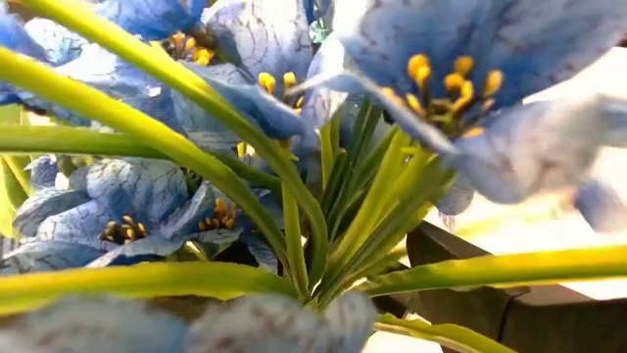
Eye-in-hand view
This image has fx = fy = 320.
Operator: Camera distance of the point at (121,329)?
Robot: 3.6 centimeters.
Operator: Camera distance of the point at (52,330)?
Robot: 3.6 centimeters.
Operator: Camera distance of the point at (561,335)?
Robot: 4.7 centimeters.
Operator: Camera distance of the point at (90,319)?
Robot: 3.6 centimeters.
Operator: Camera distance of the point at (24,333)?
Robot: 3.6 centimeters.
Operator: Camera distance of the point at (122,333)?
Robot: 3.6 centimeters.
